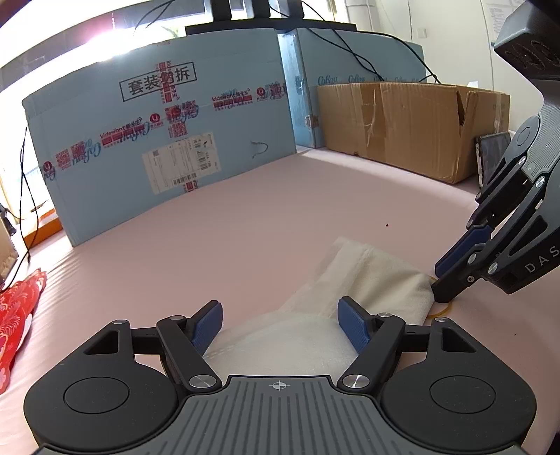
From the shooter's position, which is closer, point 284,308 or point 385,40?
point 284,308

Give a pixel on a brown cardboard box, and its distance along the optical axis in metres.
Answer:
(402,126), 0.332 metres

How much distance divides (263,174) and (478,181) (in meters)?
0.346

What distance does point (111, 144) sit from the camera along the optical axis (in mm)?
326

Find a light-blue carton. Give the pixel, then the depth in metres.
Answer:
[157, 139], 0.368 metres

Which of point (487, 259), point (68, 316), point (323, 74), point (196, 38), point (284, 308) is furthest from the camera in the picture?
point (323, 74)

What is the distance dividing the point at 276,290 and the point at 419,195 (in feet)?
0.723

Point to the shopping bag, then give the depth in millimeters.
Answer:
[368, 280], 160 millimeters

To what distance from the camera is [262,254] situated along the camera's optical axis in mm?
243

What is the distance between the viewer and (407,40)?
1.507 metres

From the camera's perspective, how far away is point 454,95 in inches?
9.07

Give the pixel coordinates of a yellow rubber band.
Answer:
(442, 312)

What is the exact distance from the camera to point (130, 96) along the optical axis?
31.4 centimetres

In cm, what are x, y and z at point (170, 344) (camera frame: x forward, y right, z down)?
(7.6, -3.6, 3.4)

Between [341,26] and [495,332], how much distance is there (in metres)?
0.651

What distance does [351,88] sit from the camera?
37.7 cm

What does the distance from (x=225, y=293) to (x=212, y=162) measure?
0.996 feet

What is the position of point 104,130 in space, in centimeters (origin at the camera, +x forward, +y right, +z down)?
(31.1, -27.5, -17.4)

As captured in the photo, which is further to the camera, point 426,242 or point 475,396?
point 426,242

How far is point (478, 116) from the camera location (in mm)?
237

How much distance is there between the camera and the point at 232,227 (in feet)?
0.978

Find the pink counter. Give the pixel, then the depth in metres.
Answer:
(244, 228), 0.291 metres
